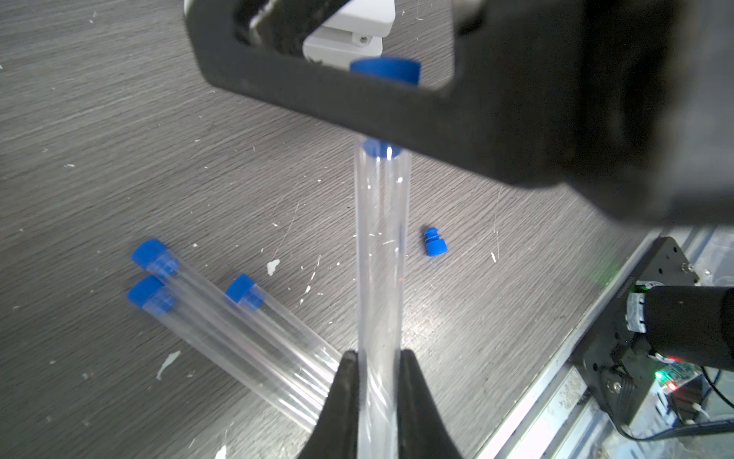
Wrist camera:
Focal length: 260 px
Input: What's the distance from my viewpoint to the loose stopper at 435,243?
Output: 20.5 cm.
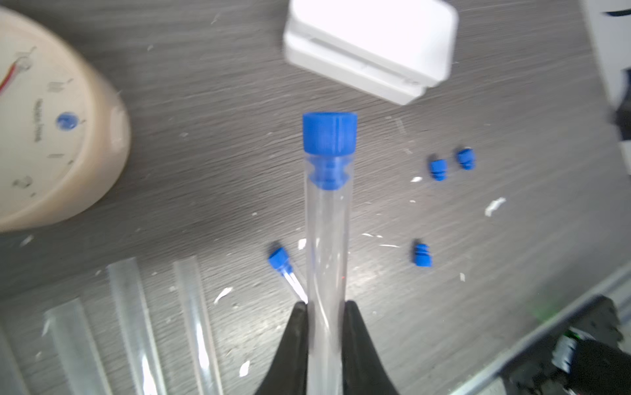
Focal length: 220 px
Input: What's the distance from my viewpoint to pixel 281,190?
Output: 20.2 cm.
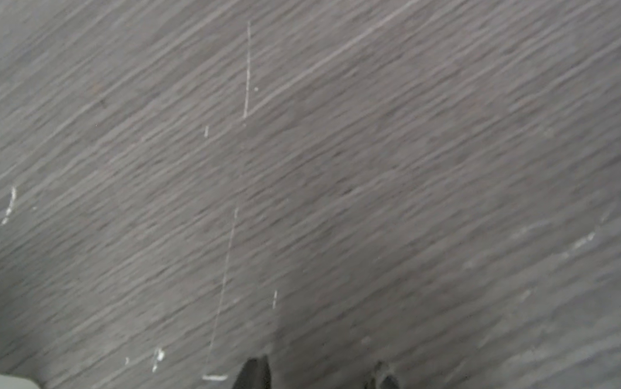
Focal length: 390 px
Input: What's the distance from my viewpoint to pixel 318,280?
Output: 10.9 cm.
